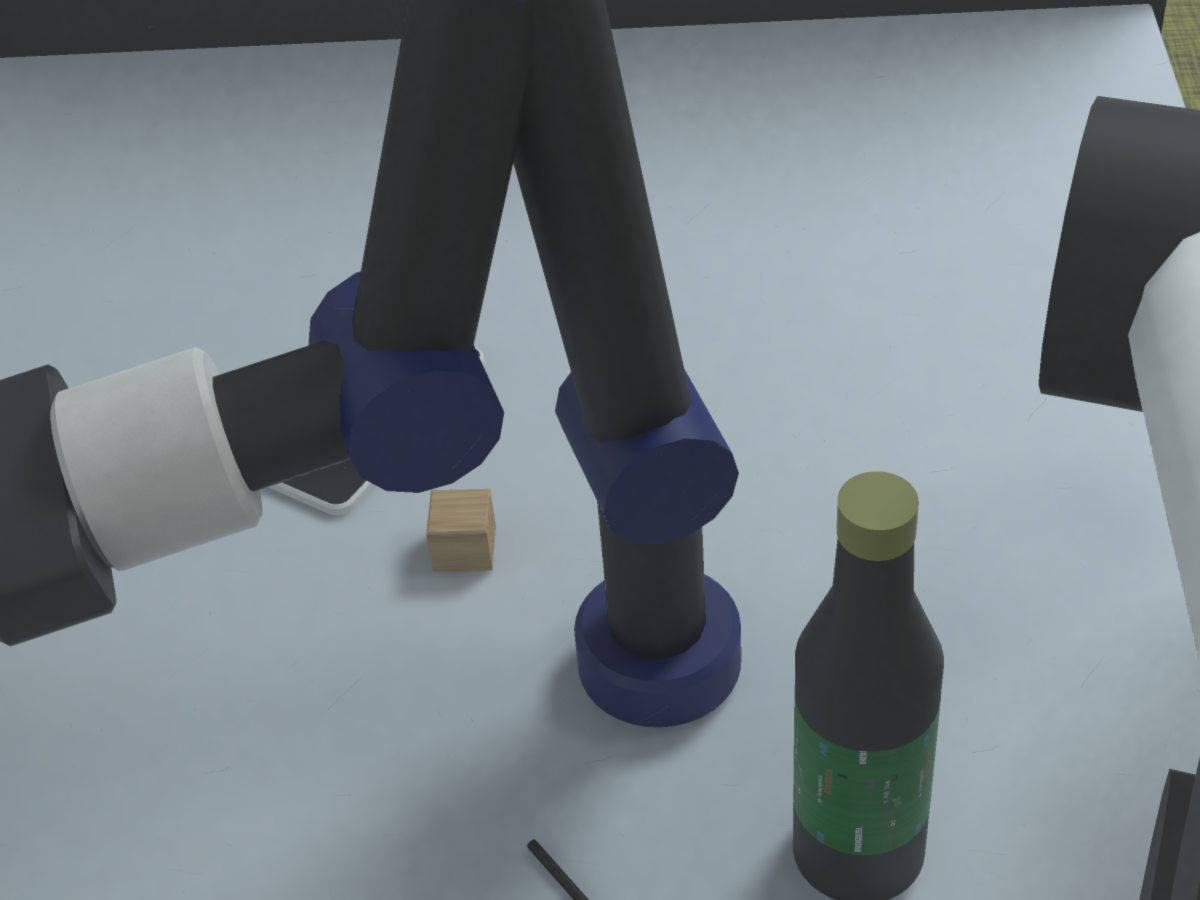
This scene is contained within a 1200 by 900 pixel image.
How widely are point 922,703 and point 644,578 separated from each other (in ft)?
0.530

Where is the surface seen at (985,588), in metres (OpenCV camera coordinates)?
(0.196, 0.070, 0.992)

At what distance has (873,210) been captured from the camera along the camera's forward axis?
1.211m

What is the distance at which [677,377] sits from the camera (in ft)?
2.671

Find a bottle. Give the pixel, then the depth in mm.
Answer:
(867,705), 769 mm

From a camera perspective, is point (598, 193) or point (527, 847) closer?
point (598, 193)

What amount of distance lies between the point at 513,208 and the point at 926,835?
0.530m

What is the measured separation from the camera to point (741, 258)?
1187 mm

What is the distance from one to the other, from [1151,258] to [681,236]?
1.899ft

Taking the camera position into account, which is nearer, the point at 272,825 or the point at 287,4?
the point at 272,825

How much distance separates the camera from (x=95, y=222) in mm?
1252

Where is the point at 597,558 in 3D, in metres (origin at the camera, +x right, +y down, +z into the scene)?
(-0.001, 0.057, 1.023)

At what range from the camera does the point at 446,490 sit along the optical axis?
1021 mm

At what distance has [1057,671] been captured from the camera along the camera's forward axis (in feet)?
3.126

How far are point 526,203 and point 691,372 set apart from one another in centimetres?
38.7

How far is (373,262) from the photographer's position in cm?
72.2

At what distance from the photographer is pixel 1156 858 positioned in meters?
0.631
